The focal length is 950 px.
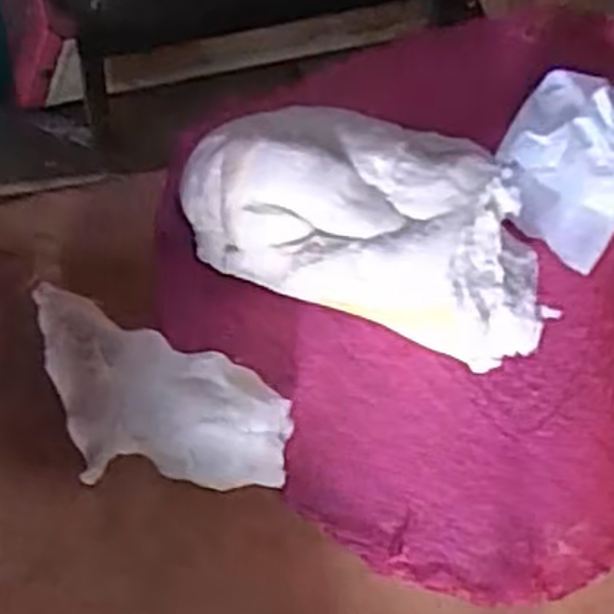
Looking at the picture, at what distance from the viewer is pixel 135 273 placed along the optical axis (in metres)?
0.521

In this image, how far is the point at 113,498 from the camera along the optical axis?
1.560 ft

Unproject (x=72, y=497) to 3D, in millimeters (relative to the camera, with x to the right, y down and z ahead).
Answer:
(-120, 98, 474)

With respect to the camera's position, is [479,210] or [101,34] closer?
[479,210]

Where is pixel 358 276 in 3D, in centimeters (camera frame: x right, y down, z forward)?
(2.4, -1.4, 46.7)

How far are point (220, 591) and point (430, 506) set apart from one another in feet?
0.383

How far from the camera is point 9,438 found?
1.582ft

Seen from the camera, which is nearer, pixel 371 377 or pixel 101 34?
pixel 371 377

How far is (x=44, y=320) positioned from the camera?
1.563 ft

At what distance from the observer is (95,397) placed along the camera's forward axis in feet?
1.477

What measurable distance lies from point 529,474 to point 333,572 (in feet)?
0.381

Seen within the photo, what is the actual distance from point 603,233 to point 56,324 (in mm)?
291

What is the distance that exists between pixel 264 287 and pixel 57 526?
16.7 centimetres

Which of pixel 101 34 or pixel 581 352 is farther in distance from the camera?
pixel 101 34

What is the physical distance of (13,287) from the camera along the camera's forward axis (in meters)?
0.507

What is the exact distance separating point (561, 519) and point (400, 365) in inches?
4.44

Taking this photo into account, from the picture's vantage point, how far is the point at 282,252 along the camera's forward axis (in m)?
0.471

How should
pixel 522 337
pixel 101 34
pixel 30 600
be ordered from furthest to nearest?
pixel 101 34 → pixel 522 337 → pixel 30 600

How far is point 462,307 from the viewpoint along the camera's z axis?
47.2cm

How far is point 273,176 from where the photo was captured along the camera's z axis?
45.9 centimetres

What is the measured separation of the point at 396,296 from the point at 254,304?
8.4 centimetres

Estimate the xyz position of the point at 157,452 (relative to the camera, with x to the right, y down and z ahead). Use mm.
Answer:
(-75, 73, 467)

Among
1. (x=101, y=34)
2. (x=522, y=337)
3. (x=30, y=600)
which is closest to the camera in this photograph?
(x=30, y=600)
